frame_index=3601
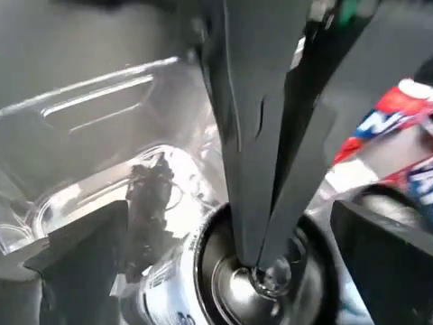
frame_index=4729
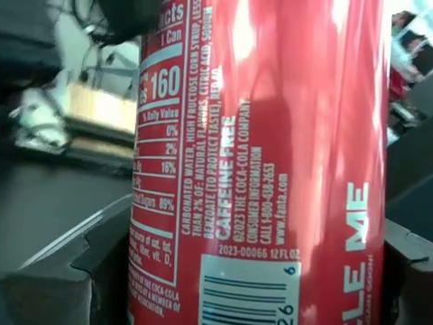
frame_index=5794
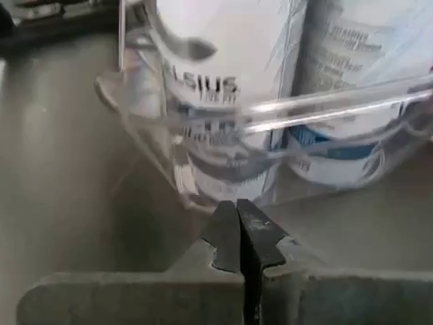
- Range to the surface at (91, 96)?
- 278 mm
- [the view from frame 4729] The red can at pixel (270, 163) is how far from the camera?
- 57 mm
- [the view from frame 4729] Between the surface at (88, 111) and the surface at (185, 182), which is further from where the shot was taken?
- The surface at (88, 111)
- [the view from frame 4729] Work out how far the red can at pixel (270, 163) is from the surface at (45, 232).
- 318 mm
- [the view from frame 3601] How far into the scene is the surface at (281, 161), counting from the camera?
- 100 mm
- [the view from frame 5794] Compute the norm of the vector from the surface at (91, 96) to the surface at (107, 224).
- 140 mm
